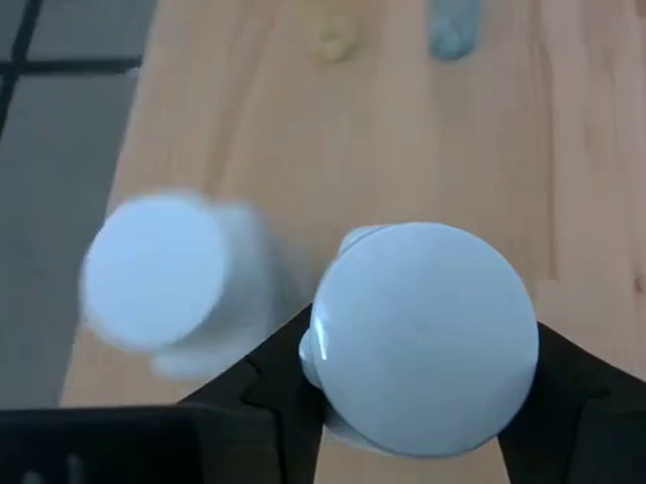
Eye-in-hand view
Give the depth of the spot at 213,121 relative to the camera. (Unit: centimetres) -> 22.0 centimetres
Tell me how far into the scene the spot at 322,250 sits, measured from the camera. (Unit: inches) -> 7.4 inches
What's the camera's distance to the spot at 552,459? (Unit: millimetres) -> 65 millimetres
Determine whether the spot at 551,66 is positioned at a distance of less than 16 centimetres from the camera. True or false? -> False
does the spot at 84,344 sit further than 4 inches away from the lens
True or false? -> True
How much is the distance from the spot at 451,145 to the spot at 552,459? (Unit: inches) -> 5.7 inches
